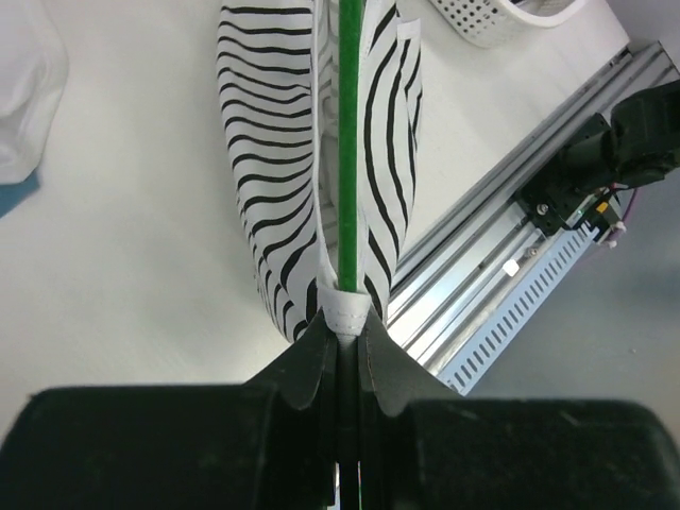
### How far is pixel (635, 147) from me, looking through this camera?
402 mm

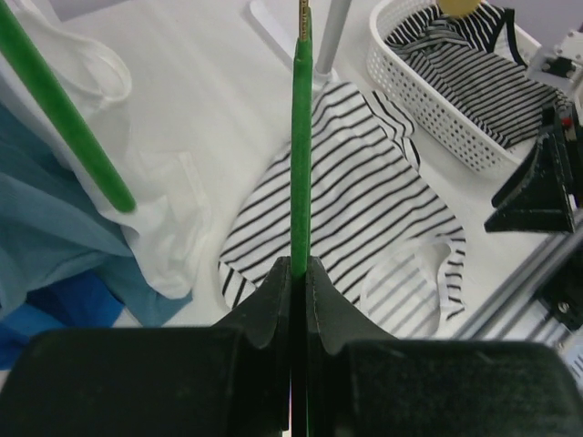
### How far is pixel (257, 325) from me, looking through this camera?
79 mm

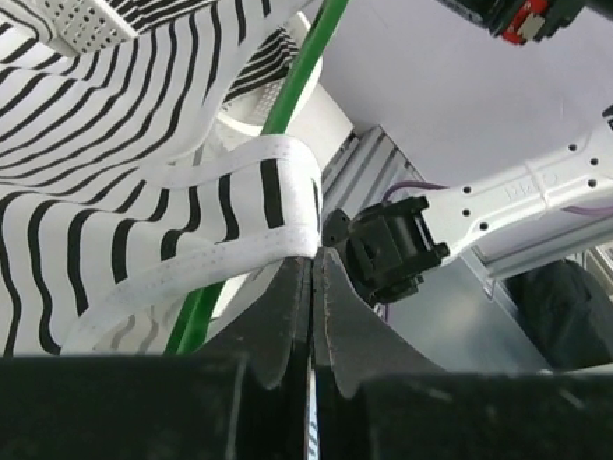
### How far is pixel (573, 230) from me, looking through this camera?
782 mm

